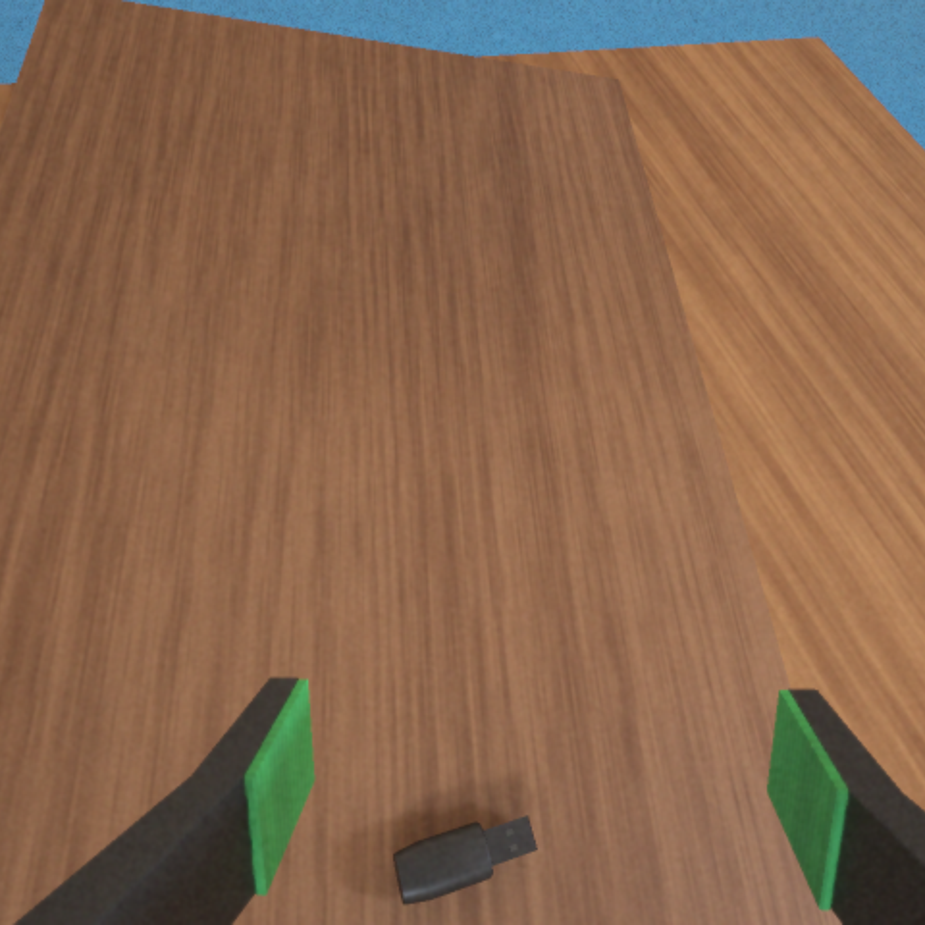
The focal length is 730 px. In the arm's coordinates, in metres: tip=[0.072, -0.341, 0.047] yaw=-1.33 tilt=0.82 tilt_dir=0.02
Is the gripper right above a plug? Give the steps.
Plug: at (459, 858)
Spot straight below the gripper: (446, 800)
Error right in the picture ~ 0.002 m
Error up in the picture ~ -0.013 m
Picture right, in the arm's axes = (cos(yaw), sin(yaw)) = (cos(-1.33), sin(-1.33)) = (0.238, -0.971)
Picture up, in the arm's axes = (-sin(yaw), cos(yaw)) = (0.971, 0.238)
Move = error right * picture right + error up * picture up = 0.002 * (0.238, -0.971) + (-0.013) * (0.971, 0.238) = (-0.012, -0.005) m
Target = tip + move = (0.072, -0.341) + (-0.012, -0.005) = (0.060, -0.346) m
Distance to move = sqrt((-0.012)**2 + (-0.005)**2) = 0.013 m
Lined up (within 0.02 m)? 0.013 < 0.02, so yes
